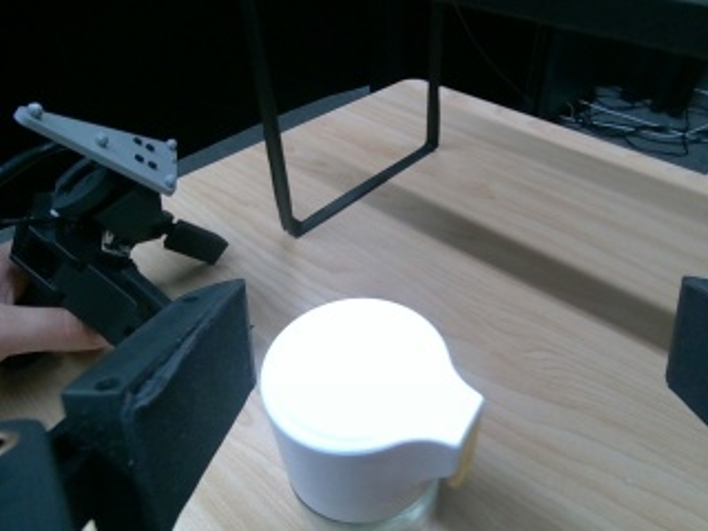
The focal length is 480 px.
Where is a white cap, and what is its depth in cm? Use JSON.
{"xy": [363, 401], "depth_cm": 13.4}
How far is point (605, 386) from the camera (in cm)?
29.2
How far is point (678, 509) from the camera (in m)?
0.238
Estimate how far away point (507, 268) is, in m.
0.371
